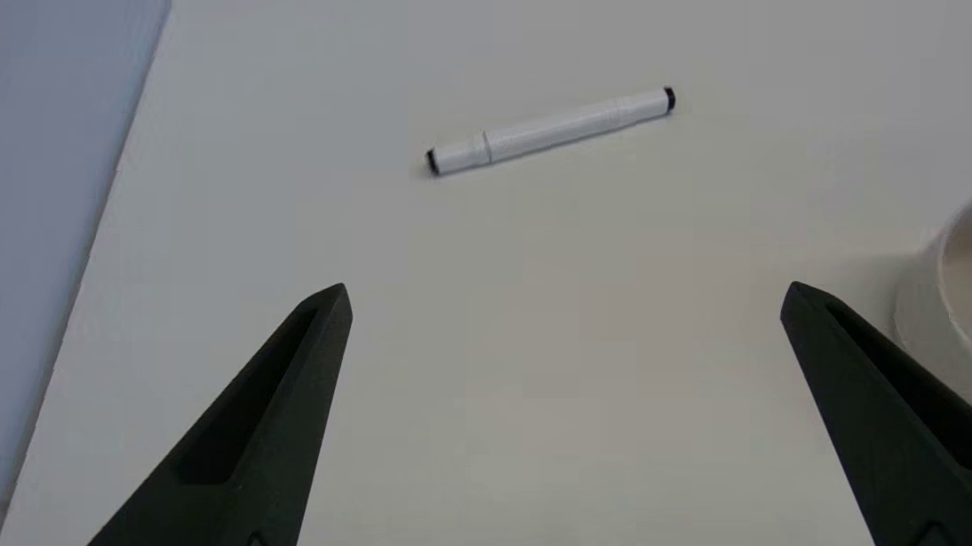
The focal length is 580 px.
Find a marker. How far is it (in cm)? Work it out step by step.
Location: (607, 116)
Endpoints: (427, 162), (674, 100)
Apparent size = sqrt((674 - 427)^2 + (162 - 100)^2) = 255 px
True size: about 15.6 cm
Distance = focal length * true size / apparent size = 580 * 15.6 / 255 = 35.5 cm
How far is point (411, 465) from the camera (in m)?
0.286
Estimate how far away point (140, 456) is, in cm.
30.0
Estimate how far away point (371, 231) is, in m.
0.343
